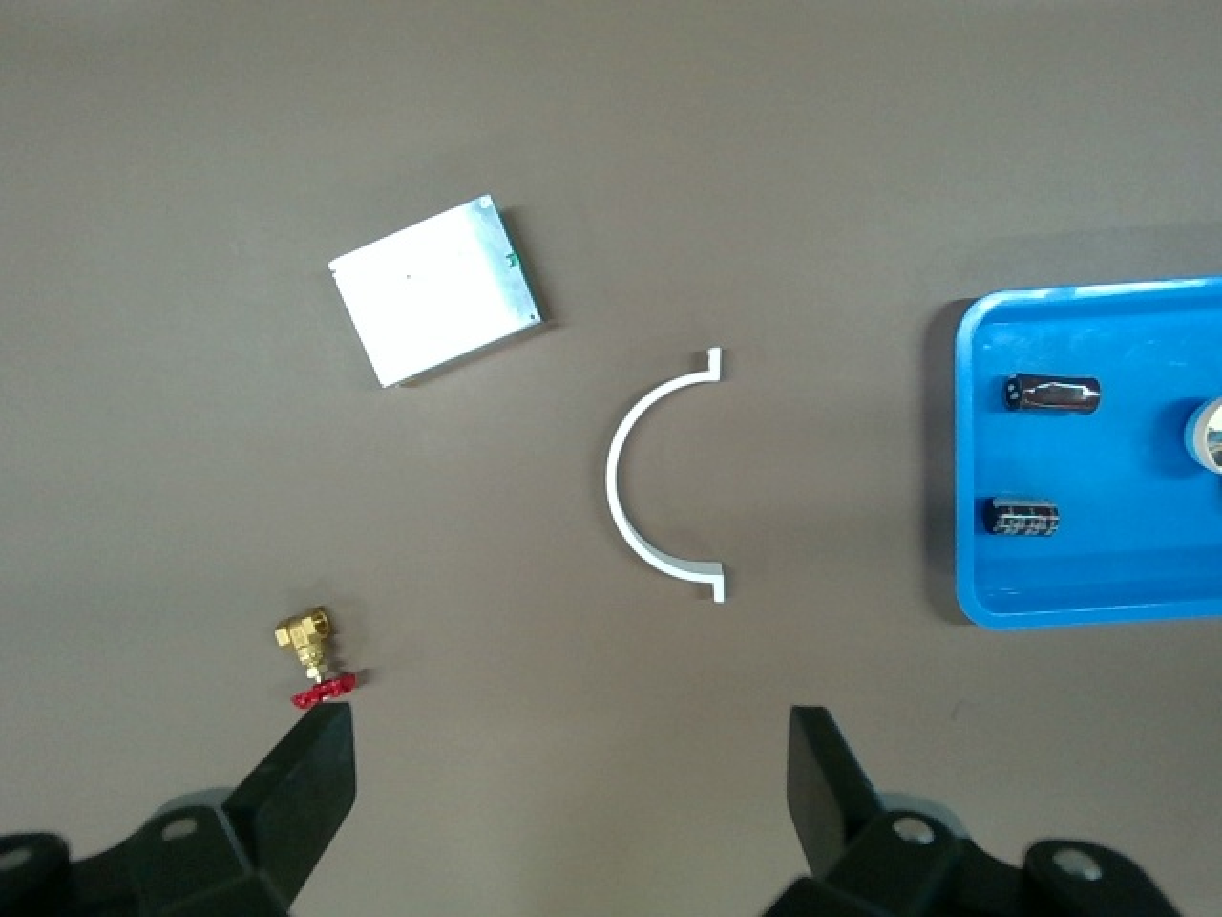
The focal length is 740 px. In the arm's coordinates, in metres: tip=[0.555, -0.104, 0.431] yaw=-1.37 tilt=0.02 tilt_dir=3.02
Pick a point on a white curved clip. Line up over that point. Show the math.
White curved clip: at (697, 572)
Spot straight below the gripper: (607, 491)
Gap right in the picture ≈ 0.070 m
Gap up in the picture ≈ -0.066 m
Picture right, in the arm's axes = (cos(yaw), sin(yaw)) = (cos(-1.37), sin(-1.37)) = (0.199, -0.980)
Picture up, in the arm's axes = (-sin(yaw), cos(yaw)) = (0.980, 0.199)
Move = gap right × picture right + gap up × picture up = 0.070 × (0.199, -0.980) + (-0.066) × (0.980, 0.199) = (-0.051, -0.082) m
Goal = tip + move = (0.555, -0.104) + (-0.051, -0.082) = (0.504, -0.186) m
Distance to move = √((-0.051)² + (-0.082)²) = 0.097 m
Lined up before the move (within 0.02 m)? 0.097 ≥ 0.02, so no
